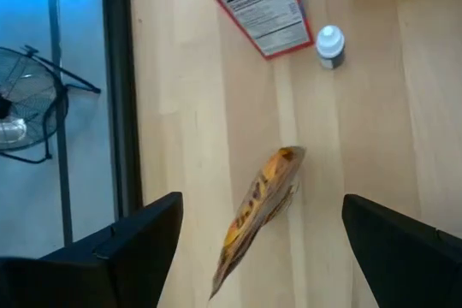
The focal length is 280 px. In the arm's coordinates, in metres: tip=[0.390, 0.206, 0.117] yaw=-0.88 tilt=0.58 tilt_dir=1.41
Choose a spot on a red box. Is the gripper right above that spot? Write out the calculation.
Red box: pixel (270, 20)
Going straight down, the gripper lands at: (310, 191)
Offset right in the picture ~ -0.011 m
Offset up in the picture ~ 0.109 m
Picture right, in the arm's axes = (cos(yaw), sin(yaw)) = (cos(-0.88), sin(-0.88)) = (0.637, -0.771)
Picture up, in the arm's axes = (-sin(yaw), cos(yaw)) = (0.771, 0.637)
Move = offset right * picture right + offset up * picture up = -0.011 * (0.637, -0.771) + 0.109 * (0.771, 0.637) = (0.077, 0.078) m
Target = tip + move = (0.390, 0.206) + (0.077, 0.078) = (0.467, 0.284) m
Distance to move = sqrt(0.077**2 + 0.078**2) = 0.110 m
Lined up (within 0.02 m)? 0.110 >= 0.02, so no
